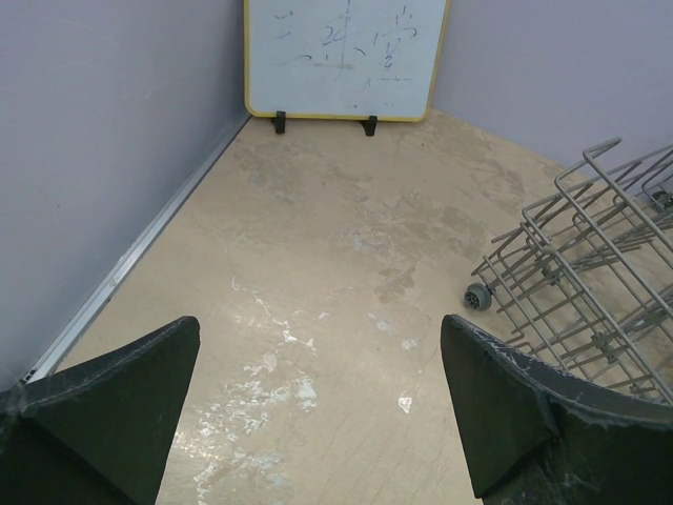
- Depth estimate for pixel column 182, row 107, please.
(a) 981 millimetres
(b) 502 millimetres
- b
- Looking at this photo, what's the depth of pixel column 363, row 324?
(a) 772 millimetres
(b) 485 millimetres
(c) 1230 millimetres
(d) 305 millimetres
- b
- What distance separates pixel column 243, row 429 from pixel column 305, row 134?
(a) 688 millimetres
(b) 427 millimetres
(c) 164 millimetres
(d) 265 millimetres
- b
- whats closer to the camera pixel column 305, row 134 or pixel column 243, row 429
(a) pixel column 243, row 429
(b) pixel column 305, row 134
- a
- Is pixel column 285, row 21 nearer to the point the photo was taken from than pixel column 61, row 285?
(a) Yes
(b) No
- b
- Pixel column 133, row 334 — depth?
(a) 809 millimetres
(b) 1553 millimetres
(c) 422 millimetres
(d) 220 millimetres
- c
